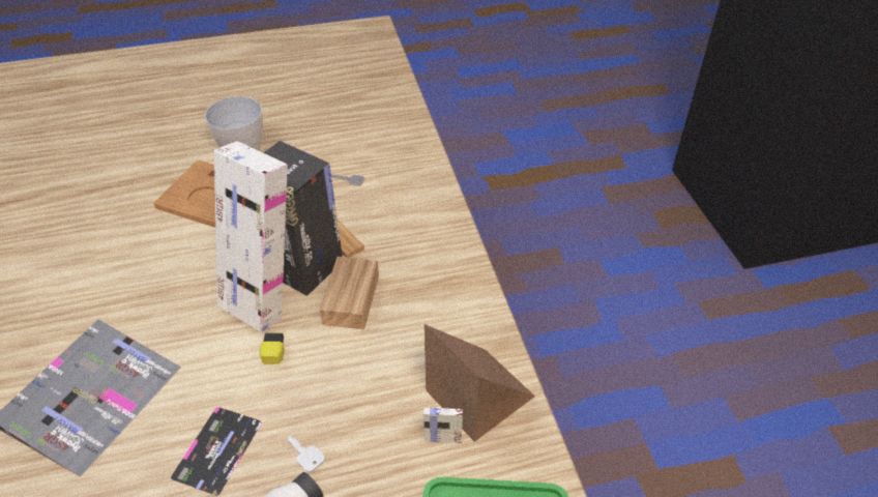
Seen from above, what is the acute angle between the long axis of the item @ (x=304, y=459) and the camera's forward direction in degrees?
45 deg

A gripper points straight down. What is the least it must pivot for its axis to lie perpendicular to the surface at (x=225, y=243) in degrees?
75 deg

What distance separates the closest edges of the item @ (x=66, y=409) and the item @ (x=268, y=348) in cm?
8.6 cm

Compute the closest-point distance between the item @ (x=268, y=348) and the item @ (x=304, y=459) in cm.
9.0 cm

